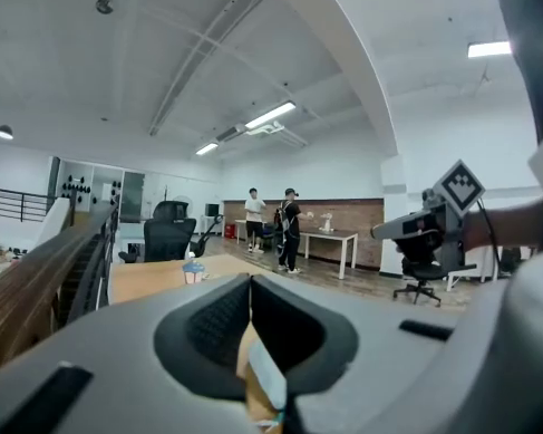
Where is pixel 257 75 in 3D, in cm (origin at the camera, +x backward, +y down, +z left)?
(-219.2, -232.7, 18.8)

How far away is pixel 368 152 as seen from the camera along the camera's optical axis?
297.7 cm

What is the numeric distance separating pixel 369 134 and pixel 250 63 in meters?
2.58

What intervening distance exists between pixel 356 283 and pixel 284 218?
1583mm

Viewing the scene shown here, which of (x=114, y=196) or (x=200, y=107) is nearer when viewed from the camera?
(x=200, y=107)

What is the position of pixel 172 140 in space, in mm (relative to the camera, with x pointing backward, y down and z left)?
(-4516, -2445, 3205)

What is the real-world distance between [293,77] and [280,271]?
11.031 feet

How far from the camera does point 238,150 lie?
201.21 inches

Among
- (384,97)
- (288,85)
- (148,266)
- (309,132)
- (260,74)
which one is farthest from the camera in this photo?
(309,132)

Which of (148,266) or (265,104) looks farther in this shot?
(265,104)

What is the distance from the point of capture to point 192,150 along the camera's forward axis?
16.462 feet

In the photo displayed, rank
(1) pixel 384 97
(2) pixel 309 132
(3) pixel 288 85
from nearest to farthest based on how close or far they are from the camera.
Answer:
(1) pixel 384 97
(3) pixel 288 85
(2) pixel 309 132

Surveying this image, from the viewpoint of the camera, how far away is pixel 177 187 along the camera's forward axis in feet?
15.95

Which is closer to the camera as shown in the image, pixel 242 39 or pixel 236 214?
pixel 242 39

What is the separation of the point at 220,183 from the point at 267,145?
7.677 ft

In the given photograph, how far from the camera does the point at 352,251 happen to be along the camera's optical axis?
3358 mm

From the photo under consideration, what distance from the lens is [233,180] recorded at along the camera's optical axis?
17.981 ft

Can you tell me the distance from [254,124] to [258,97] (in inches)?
22.47

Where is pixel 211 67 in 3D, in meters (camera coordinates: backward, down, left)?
(-1.914, -2.334, 0.905)

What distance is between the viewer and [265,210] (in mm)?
4714

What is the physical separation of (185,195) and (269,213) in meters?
2.84

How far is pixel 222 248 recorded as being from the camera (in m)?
4.30

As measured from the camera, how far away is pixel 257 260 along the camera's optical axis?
355.1 centimetres
